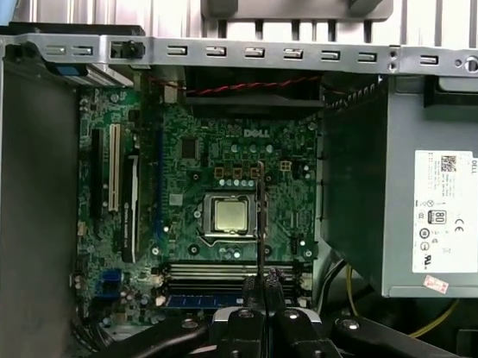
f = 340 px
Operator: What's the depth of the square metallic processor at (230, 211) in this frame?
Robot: Approx. 34.8 centimetres
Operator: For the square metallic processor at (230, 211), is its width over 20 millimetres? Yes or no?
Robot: Yes
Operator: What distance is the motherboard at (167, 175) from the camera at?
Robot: Approx. 35.2 centimetres
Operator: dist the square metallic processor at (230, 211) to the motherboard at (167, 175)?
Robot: Approx. 7.5 centimetres
